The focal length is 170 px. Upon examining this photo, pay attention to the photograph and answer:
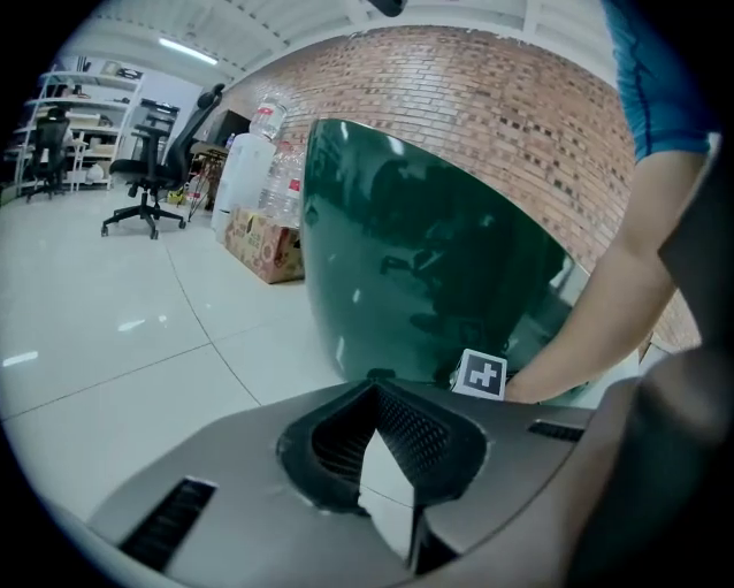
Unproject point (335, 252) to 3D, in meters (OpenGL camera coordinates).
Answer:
(-0.066, 0.087, -0.354)

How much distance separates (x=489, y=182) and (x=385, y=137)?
824 millimetres

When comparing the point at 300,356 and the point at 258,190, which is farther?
the point at 258,190

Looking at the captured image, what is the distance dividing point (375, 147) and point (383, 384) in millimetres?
345

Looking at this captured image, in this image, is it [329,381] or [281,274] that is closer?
[329,381]

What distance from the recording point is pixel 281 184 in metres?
0.98

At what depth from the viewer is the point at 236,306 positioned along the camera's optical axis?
1.852ft

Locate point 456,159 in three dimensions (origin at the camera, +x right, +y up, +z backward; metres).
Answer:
(0.485, 0.735, -0.735)

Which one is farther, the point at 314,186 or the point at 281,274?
the point at 281,274

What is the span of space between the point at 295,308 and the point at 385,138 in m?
0.67

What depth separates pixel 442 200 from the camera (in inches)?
9.66

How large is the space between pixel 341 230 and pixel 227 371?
42.8 centimetres

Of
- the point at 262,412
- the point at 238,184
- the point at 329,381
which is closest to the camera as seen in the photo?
the point at 262,412

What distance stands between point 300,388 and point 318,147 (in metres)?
0.57

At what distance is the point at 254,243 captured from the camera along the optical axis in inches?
33.24

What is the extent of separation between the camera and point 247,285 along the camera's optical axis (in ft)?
2.41

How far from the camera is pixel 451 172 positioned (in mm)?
223

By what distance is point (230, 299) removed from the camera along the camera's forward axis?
583mm

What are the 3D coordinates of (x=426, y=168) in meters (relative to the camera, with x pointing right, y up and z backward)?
(0.095, 0.203, -0.234)

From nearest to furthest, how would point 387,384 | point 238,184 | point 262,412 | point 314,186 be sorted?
point 262,412, point 387,384, point 314,186, point 238,184

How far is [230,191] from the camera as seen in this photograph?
3.370 ft

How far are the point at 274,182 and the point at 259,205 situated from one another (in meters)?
0.22

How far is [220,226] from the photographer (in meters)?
1.00
